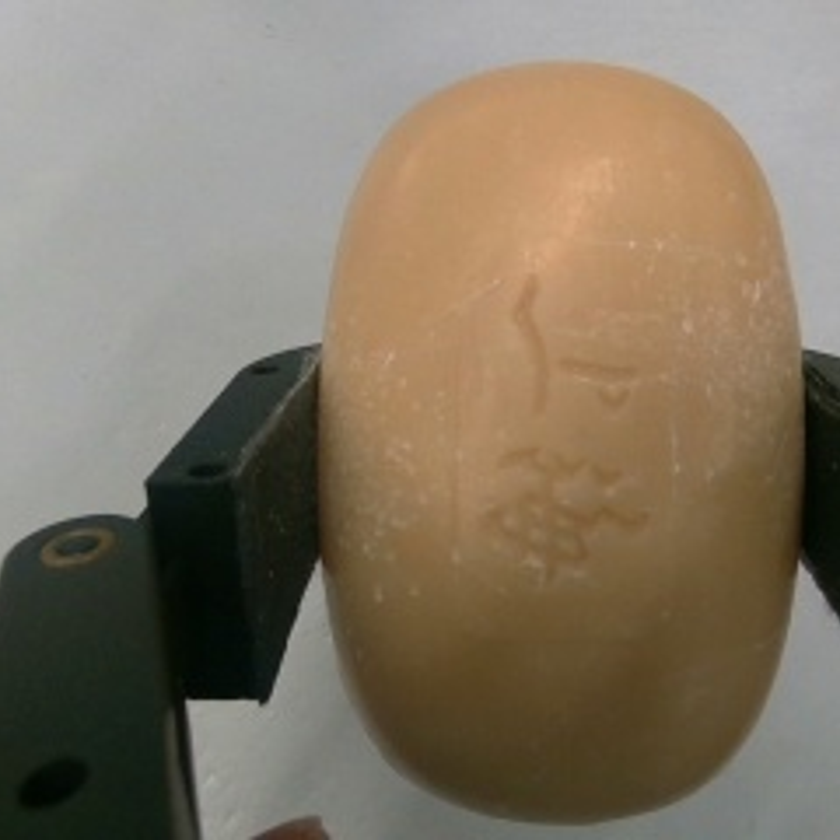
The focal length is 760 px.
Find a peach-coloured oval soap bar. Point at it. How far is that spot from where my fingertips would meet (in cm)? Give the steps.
Where the fingertips would meet: pixel (537, 387), depth ≈ 10.8 cm
Peach-coloured oval soap bar: pixel (561, 379), depth ≈ 7.1 cm
Forward = object depth − fingertip depth = 7.1 − 10.8 = -3.7 cm
Right of the fingertips ≈ 0.1 cm
Down from the fingertips ≈ 0.1 cm
Total distance = √(forward² + right² + down²) = √((-3.7)² + 0.1² + 0.1²) = 3.7 cm
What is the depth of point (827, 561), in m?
0.09
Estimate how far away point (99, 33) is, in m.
0.17
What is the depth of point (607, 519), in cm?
7.3
